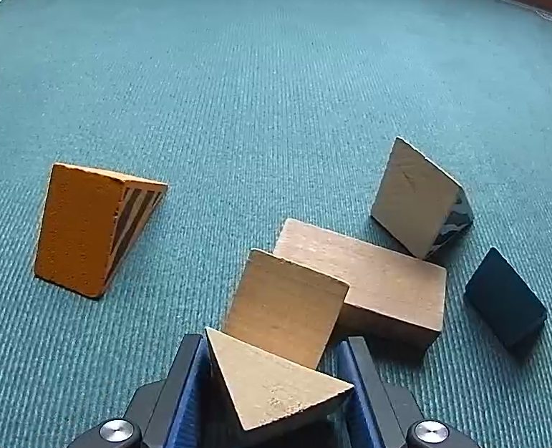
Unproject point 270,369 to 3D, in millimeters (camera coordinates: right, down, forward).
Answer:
(-1, 34, 99)

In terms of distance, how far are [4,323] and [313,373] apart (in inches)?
4.13

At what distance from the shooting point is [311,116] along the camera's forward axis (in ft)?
0.73

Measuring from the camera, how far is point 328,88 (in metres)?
0.24

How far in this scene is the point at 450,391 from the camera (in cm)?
12.9

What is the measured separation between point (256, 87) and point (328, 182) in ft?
0.27

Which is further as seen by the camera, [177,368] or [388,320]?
[388,320]

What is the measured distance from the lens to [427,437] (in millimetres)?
74

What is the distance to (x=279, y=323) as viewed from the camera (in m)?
0.12

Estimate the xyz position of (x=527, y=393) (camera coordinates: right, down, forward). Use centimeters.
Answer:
(8.9, 5.9, 12.9)

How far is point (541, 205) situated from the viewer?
0.646ft

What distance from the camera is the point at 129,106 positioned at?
8.42 inches

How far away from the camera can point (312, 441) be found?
115mm

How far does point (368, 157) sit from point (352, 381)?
128 mm

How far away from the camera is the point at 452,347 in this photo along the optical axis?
14.0 centimetres

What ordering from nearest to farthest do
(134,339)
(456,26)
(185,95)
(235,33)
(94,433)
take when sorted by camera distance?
(94,433), (134,339), (185,95), (235,33), (456,26)

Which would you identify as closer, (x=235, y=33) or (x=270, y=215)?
(x=270, y=215)

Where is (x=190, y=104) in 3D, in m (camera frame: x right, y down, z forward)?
(-0.044, -0.062, 0.219)

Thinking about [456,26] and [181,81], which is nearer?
[181,81]

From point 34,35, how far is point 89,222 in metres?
0.22

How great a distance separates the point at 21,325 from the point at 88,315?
0.98 inches

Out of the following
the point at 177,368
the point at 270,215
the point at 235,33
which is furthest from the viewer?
the point at 235,33
